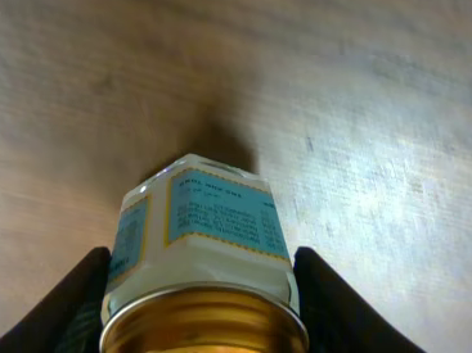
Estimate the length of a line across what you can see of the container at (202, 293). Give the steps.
Actual span ≈ 3.6 cm
Edges: (113, 253), (287, 253)
Apparent span = 287 - 113 = 174 px
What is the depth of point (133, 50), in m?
0.092
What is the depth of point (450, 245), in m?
0.139
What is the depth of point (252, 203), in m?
0.095
